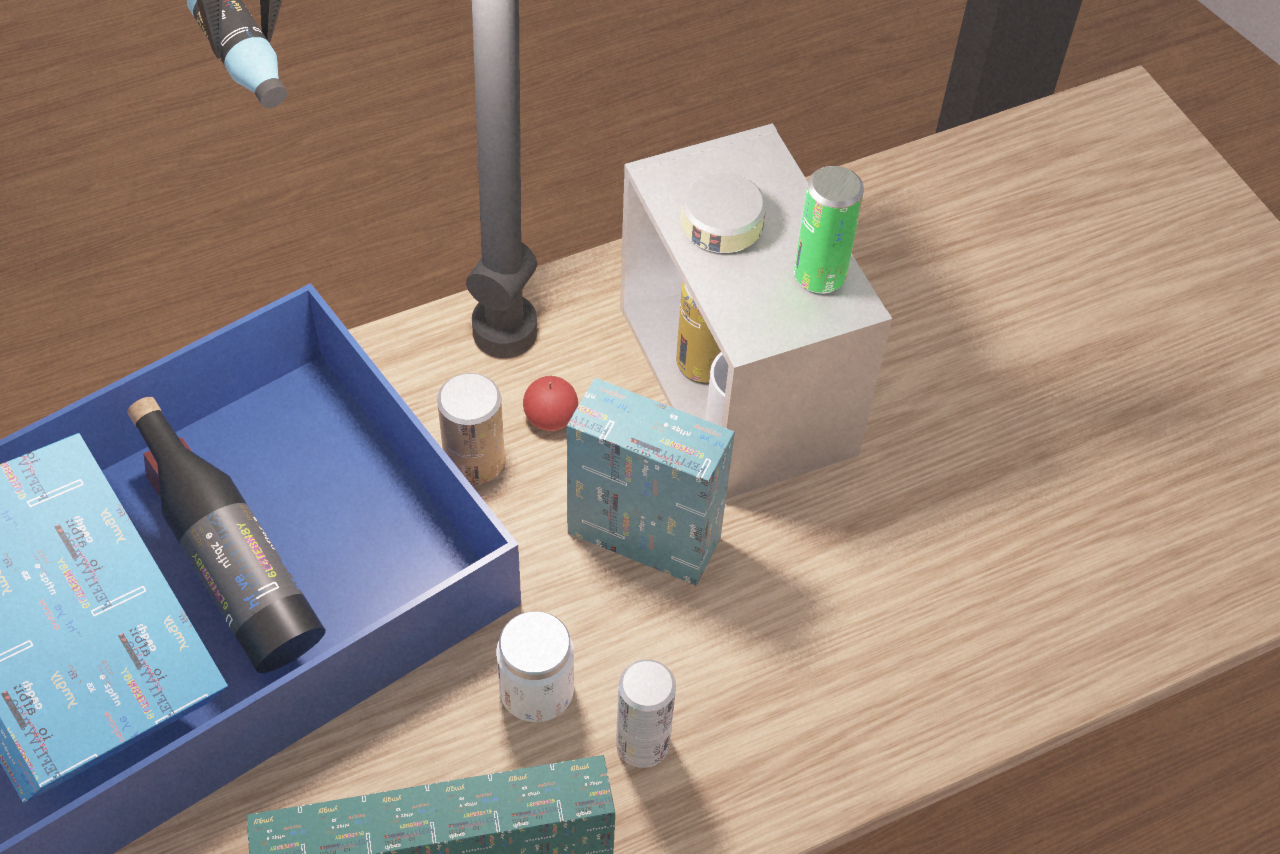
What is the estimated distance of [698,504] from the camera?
1679 millimetres

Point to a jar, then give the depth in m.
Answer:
(535, 666), 1.629 m

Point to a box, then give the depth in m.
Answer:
(647, 480), 1.685 m

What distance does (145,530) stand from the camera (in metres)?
1.818

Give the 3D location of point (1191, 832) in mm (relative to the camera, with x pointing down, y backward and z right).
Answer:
(588, -2511, 800)

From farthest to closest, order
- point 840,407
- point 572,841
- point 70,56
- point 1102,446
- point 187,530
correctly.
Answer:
point 70,56 → point 1102,446 → point 840,407 → point 187,530 → point 572,841

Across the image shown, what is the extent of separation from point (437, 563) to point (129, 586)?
32.4 cm

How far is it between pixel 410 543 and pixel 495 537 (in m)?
0.142

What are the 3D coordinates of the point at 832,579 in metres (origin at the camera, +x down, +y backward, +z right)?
(0.160, -1.814, 0.202)

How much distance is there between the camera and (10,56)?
131.52 inches

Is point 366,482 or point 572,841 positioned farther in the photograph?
point 366,482

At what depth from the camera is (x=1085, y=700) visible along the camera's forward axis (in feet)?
5.717

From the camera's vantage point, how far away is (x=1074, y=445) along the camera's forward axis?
6.303ft

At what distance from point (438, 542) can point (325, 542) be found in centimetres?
11.8

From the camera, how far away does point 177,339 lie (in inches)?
116.67

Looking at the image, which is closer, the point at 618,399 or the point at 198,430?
the point at 618,399

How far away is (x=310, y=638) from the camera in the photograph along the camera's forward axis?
168.2 centimetres

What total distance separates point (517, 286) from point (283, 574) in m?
0.414

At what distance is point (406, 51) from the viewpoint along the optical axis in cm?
338.2
